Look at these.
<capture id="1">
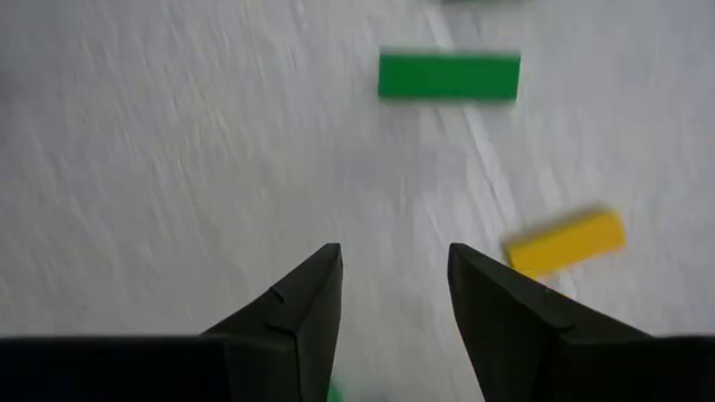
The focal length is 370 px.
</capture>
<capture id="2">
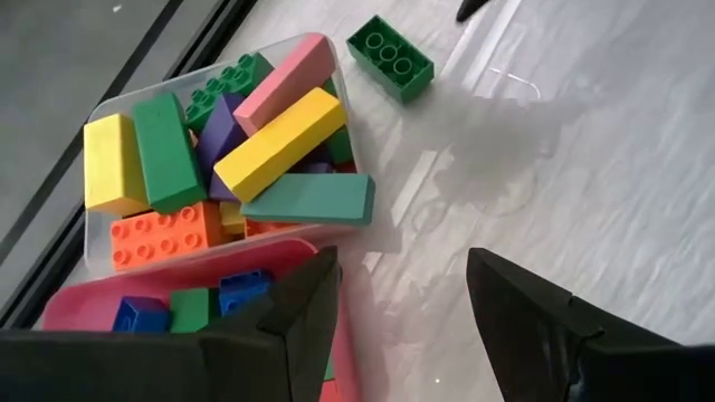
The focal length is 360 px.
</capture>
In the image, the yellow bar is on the left.
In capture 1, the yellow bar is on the right.
